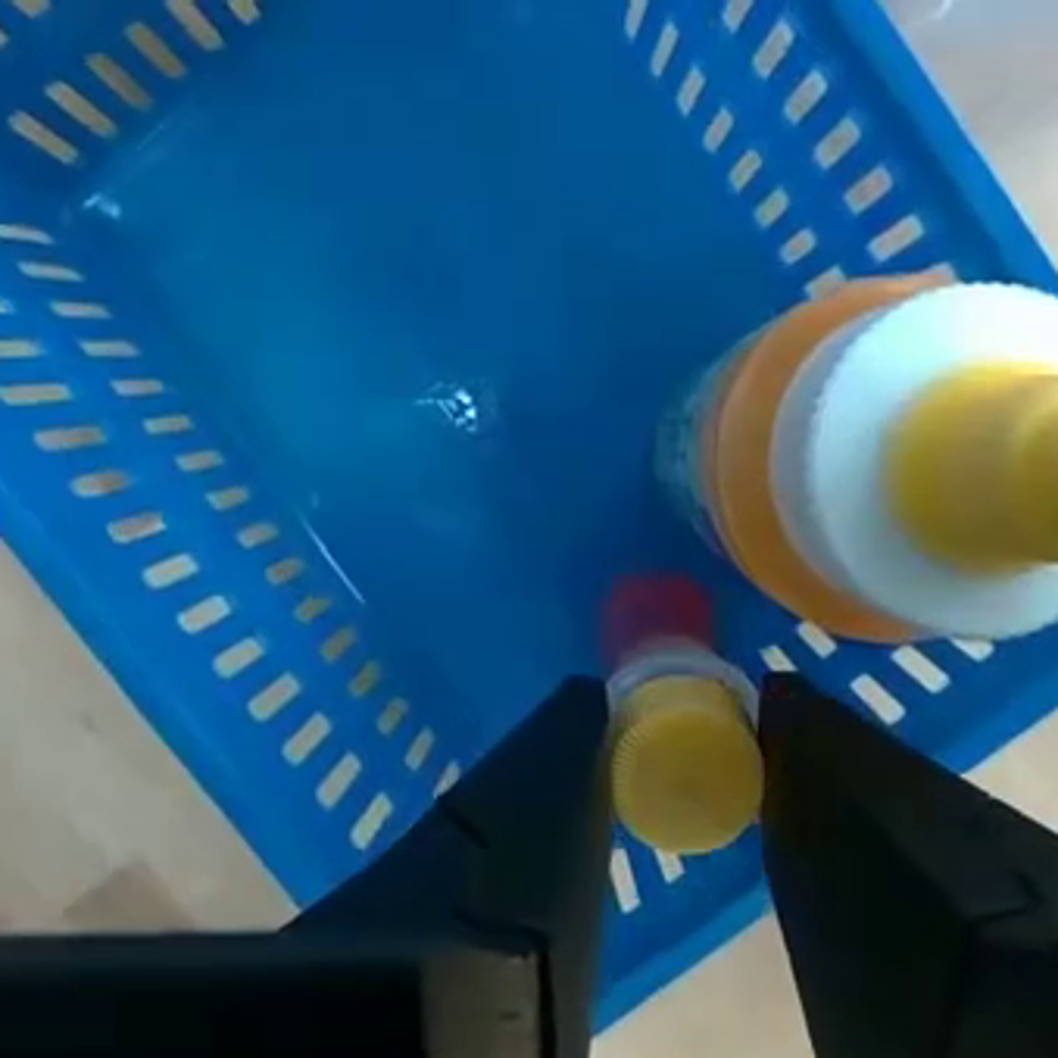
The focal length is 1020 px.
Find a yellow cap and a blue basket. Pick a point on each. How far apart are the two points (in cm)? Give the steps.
Yellow cap: pixel (685, 744), depth ≈ 9.5 cm
Blue basket: pixel (282, 269), depth ≈ 16.6 cm
Gap across the image ≈ 8.8 cm
Depth gap = 16.6 - 9.5 = 7.1 cm
Straight-line distance = √(gap across the image² + depth gap²) = √(8.8² + 7.1²) = 11.3 cm
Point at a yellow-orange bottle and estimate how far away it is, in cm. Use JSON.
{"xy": [928, 463], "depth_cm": 7.0}
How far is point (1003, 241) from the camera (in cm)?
11.5
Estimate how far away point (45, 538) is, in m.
0.115
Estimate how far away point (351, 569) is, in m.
0.173
